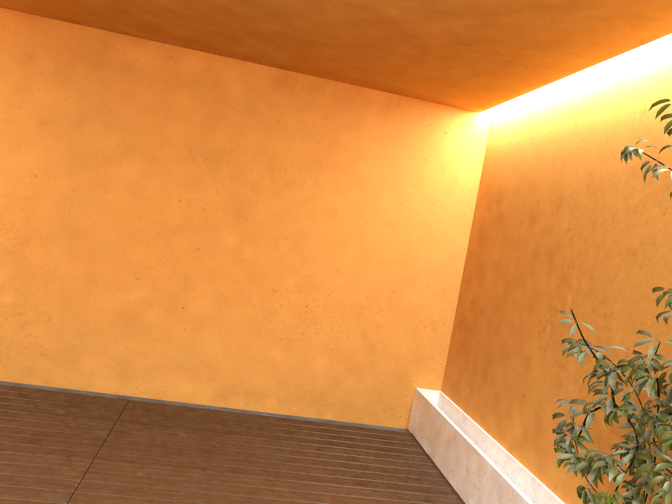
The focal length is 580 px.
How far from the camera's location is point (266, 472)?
13.0 ft

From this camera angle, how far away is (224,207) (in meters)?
5.03

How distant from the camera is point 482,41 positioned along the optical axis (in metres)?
3.51

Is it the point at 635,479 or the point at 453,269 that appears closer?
the point at 635,479

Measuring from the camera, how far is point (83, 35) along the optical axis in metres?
4.75

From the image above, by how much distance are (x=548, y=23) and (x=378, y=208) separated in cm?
242

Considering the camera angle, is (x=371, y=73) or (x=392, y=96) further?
(x=392, y=96)

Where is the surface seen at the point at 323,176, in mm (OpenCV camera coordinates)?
(-107, -664, 5144)

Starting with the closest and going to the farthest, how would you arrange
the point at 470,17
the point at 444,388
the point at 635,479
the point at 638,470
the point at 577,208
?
the point at 638,470, the point at 635,479, the point at 470,17, the point at 577,208, the point at 444,388

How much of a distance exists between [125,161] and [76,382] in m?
1.92

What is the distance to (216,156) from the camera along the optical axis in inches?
196

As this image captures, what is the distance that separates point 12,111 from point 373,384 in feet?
12.6

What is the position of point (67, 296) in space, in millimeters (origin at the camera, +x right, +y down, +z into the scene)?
(-2251, 377, 4875)

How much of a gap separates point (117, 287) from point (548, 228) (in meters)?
3.47

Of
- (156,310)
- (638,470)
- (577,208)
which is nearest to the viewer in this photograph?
(638,470)

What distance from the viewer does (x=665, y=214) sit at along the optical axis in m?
2.95

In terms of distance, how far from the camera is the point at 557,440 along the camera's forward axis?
2755mm

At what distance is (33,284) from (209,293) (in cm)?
143

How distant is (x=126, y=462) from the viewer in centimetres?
376

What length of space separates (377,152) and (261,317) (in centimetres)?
180

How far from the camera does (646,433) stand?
233 centimetres

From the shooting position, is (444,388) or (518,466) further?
(444,388)

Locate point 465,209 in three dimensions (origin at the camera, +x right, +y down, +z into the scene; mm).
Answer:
(1197, -391, 5374)
